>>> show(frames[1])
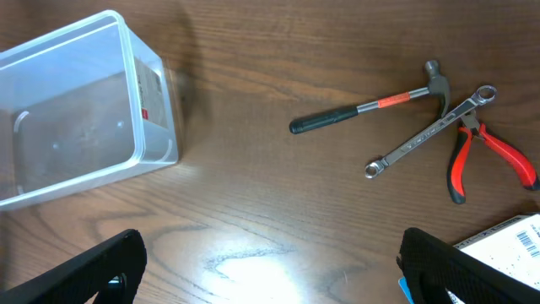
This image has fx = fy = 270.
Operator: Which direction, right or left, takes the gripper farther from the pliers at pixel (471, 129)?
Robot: left
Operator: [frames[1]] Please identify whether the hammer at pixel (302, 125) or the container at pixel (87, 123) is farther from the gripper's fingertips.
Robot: container
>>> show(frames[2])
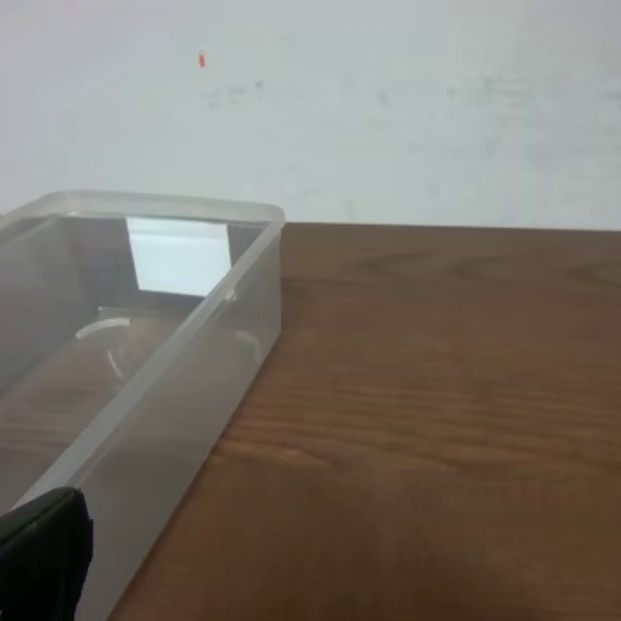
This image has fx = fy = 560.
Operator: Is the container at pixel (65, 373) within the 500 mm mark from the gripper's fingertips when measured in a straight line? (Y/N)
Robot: Y.
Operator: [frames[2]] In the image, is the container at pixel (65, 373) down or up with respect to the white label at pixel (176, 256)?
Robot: down
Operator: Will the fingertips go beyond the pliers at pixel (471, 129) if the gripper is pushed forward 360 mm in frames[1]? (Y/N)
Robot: Y.
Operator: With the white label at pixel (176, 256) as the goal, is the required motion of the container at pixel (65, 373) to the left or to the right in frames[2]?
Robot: right
